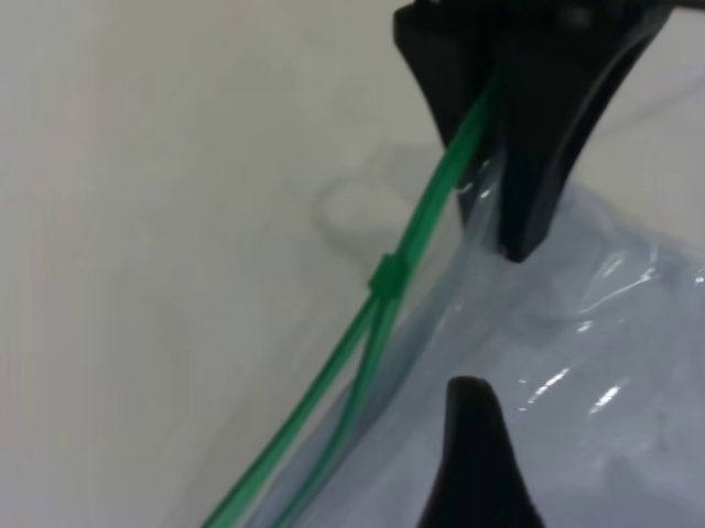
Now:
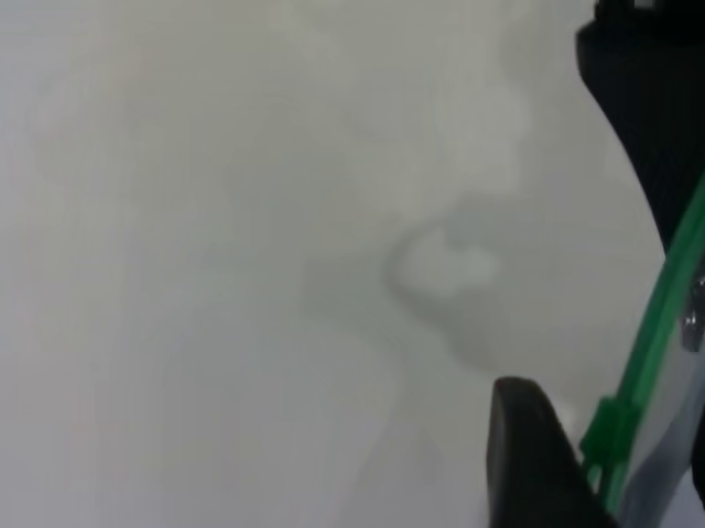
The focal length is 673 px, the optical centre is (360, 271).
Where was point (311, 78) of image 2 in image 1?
[281, 59]
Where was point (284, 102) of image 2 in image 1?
[255, 79]
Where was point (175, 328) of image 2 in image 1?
[136, 279]
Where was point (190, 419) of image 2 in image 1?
[143, 362]
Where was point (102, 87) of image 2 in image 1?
[85, 50]
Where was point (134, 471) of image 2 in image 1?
[88, 405]
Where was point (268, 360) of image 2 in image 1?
[219, 313]
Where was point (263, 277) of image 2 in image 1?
[222, 238]
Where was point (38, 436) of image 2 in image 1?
out of view
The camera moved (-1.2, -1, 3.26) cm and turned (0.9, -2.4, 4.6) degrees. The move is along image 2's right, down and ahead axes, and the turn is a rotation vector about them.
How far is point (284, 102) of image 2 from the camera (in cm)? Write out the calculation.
Same point in image 1: (255, 79)
Lens distortion: small
Without the rotation = (255, 79) rotated by (-0.9, 2.4, -4.6) degrees = (270, 99)
Shift in x = 270 - 284 = -14 px
Pixels from centre = 270 - 360 = -90 px
Depth = (focal length * move right - pixels from centre * move ahead) / shift = (673 * (-1.2) - (-90) * 3.26) / (-14) = (-807.6 - (-293.4)) / (-14) = -514.2 / (-14) = 36.7 cm
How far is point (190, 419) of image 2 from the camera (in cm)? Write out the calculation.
Same point in image 1: (143, 362)
Lens distortion: small
Without the rotation = (143, 362) rotated by (-0.9, 2.4, -4.6) degrees = (182, 387)
Shift in y = 387 - 419 = -32 px
Pixels from centre = 387 - 271 = 116 px
Depth = (focal length * move down - pixels from centre * move ahead) / shift = (673 * (-1) - 116 * 3.26) / (-32) = (-673 - 378.16) / (-32) = -1051.16 / (-32) = 32.8 cm
